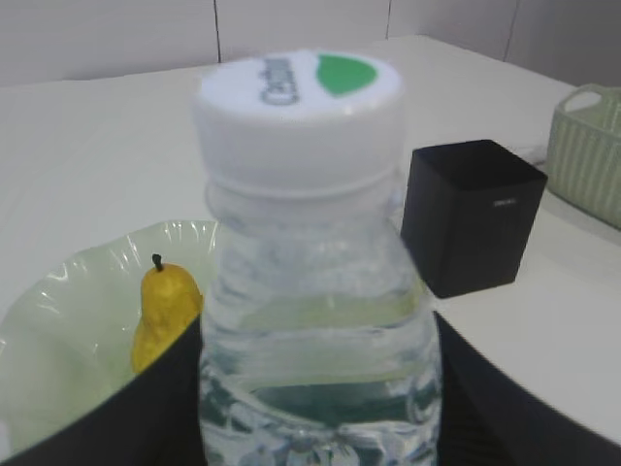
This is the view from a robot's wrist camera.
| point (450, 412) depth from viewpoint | 88 mm. |
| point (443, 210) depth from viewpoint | 353 mm. |
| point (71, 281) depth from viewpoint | 332 mm. |
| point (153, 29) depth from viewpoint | 865 mm. |
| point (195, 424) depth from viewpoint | 88 mm. |
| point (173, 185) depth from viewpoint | 538 mm. |
